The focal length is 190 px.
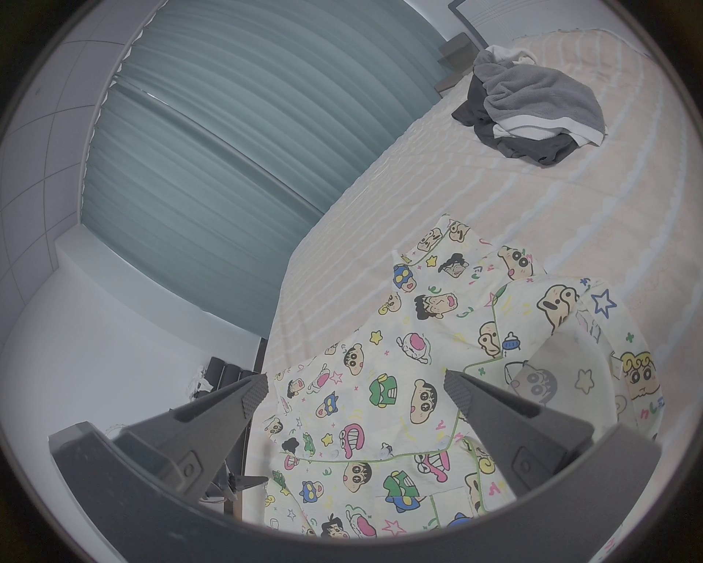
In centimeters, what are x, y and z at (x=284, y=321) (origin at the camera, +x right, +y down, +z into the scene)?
(-25.6, 15.5, 71.0)

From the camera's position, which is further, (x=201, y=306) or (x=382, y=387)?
(x=201, y=306)

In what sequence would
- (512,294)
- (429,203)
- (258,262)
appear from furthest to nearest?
1. (258,262)
2. (429,203)
3. (512,294)

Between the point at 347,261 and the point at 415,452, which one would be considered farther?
the point at 347,261

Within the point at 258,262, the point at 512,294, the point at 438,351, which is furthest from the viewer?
the point at 258,262

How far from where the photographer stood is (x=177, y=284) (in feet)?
5.084

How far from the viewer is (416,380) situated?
0.213 metres

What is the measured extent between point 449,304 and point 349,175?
4.265ft

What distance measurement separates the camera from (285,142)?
1.061 meters

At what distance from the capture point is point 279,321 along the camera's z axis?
2.534ft

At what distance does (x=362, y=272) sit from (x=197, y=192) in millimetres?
1563

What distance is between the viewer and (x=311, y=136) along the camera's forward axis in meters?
1.060

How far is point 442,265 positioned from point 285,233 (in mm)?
1431

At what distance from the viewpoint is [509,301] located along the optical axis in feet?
0.514

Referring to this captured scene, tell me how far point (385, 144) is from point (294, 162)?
65.0 cm

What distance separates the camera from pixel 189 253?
55.96 inches

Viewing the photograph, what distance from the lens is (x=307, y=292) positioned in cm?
68.0

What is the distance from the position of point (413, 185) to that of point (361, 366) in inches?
18.56

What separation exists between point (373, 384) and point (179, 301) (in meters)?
2.308

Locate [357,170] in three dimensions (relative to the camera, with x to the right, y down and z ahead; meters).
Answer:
(0.052, -0.785, 1.237)

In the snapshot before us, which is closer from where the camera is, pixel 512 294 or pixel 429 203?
pixel 512 294

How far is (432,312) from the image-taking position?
23.8cm

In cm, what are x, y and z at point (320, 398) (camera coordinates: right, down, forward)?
(-5.5, 21.5, 31.5)
